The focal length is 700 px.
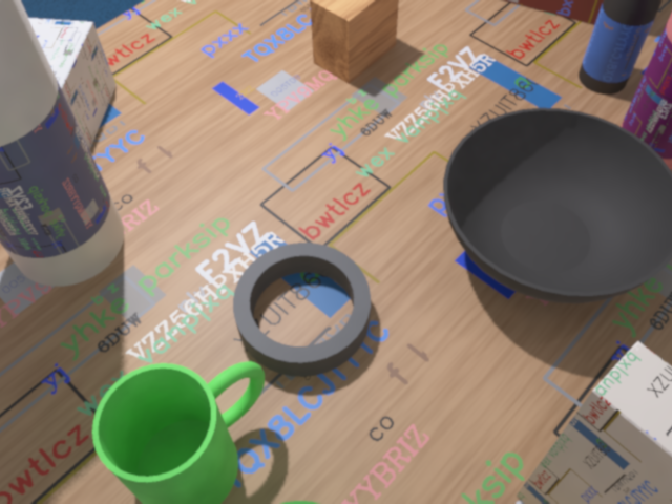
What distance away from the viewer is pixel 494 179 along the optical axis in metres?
0.58

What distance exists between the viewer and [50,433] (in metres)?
0.48

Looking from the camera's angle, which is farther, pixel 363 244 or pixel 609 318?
pixel 363 244

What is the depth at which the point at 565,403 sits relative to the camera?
1.592 feet

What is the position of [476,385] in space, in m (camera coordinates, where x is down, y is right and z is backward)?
(0.095, 0.099, -0.494)

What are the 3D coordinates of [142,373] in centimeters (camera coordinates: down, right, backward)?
(7.1, -11.3, -41.0)

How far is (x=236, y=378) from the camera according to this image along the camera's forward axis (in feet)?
1.38

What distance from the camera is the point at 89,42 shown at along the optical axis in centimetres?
60.7

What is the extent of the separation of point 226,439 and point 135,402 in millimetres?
61

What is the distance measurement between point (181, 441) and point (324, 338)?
0.12m

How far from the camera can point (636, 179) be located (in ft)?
1.80

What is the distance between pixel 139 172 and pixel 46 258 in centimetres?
12.7

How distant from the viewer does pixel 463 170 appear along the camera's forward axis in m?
0.56

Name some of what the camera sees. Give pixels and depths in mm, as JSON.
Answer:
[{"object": "bowl", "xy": [563, 205], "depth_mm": 576}, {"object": "mug", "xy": [171, 431], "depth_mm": 476}]

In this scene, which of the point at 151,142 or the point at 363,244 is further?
the point at 151,142

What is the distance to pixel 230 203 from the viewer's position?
589mm

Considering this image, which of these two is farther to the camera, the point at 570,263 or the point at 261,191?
the point at 261,191

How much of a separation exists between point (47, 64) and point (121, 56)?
0.902ft
